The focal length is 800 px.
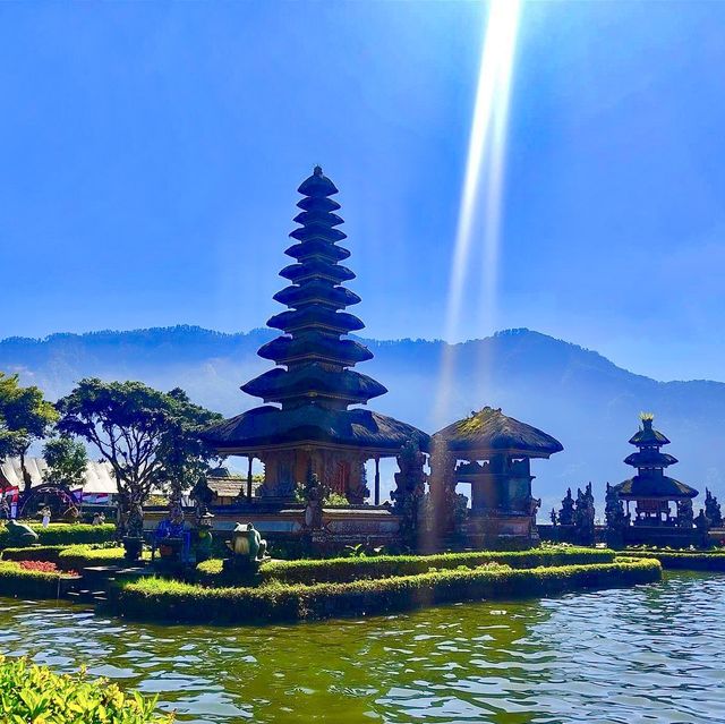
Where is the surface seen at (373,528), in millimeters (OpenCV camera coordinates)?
(443, 6859, 33031)

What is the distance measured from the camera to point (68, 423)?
62031 millimetres

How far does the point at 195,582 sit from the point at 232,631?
17.4 ft

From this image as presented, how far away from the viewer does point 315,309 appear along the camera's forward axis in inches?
1770

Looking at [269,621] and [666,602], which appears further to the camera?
[666,602]

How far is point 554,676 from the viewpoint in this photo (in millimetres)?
14180

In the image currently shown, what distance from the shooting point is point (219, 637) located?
1772cm

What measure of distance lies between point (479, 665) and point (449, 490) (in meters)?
21.2

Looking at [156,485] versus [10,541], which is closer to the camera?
[10,541]

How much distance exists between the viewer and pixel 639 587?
32.2 metres

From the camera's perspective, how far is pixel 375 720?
11.2 m

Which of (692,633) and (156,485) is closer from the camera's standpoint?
(692,633)

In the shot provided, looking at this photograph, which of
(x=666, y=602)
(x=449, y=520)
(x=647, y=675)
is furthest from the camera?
(x=449, y=520)

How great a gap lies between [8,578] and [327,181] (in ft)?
98.9

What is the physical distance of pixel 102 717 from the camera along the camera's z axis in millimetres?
6105

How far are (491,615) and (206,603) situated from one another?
797 centimetres

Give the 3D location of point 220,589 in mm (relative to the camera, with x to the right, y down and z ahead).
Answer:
(-3637, 5825, 20516)

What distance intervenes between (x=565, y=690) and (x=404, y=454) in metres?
22.2

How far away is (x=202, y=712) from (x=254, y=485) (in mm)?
49735

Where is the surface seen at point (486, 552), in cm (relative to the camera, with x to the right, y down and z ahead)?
(493, 756, 3186)

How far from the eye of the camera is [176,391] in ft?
236

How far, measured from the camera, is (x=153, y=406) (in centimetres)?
6306

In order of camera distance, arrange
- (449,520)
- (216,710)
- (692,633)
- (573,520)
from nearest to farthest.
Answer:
(216,710) → (692,633) → (449,520) → (573,520)
